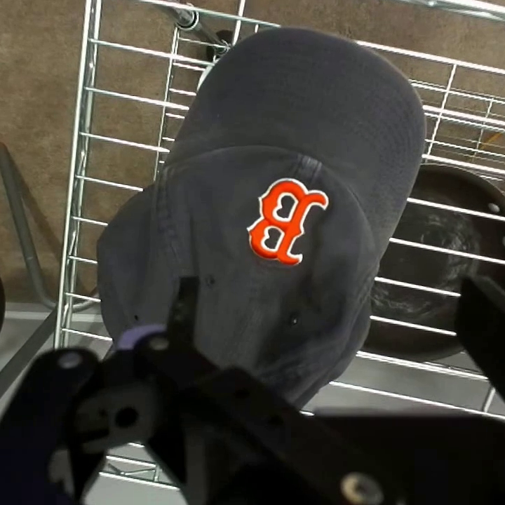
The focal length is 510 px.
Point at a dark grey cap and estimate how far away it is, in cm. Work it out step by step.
Position in the image: (264, 216)
Opposite edges: (165, 165), (386, 245)
Size in the image = √((386 − 165)² + (245 − 165)²) = 235 px
Actual size ≈ 15.0 cm
Depth = focal length × actual size / size in the image = 510 × 15.0 / 235 = 32.6 cm
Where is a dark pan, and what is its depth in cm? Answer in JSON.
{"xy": [451, 230], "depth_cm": 67.7}
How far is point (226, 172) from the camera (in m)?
0.304
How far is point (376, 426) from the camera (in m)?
0.094
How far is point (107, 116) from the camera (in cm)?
130.4
